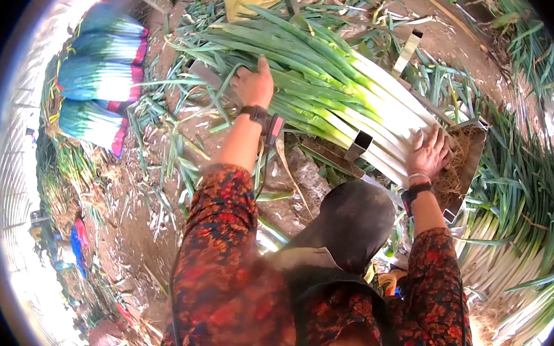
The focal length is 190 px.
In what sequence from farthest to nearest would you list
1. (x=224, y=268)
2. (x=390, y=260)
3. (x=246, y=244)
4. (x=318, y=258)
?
1. (x=390, y=260)
2. (x=318, y=258)
3. (x=246, y=244)
4. (x=224, y=268)

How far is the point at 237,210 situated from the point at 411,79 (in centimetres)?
74.5

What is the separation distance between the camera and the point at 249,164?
1.117 ft

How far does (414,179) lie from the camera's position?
364mm

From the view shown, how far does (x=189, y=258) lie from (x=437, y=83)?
0.980 m

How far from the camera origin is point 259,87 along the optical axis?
37.7cm

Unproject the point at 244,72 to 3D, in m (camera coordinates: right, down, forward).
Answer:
(-0.076, -0.227, 0.394)

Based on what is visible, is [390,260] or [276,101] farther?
[390,260]

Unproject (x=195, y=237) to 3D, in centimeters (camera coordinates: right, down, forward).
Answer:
(-10.1, 7.7, 21.3)

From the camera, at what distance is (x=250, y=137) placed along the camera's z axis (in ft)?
1.138

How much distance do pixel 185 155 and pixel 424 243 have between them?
96.9 centimetres

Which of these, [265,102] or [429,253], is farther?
[265,102]

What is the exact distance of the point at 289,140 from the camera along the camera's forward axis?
74.8cm

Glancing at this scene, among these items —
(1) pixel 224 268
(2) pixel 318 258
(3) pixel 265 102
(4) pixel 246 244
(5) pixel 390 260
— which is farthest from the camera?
(5) pixel 390 260

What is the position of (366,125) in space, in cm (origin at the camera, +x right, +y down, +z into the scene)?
(21.0, -11.4, 41.5)

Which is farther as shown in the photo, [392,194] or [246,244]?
[392,194]

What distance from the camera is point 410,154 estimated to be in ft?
1.242

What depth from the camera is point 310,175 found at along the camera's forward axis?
0.725 m

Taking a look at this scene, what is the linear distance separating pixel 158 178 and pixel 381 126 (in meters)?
1.081

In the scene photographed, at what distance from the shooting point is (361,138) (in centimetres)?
26.5

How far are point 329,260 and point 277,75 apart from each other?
39.6 centimetres

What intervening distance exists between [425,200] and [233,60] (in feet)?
1.926

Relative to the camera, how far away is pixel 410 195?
0.366m
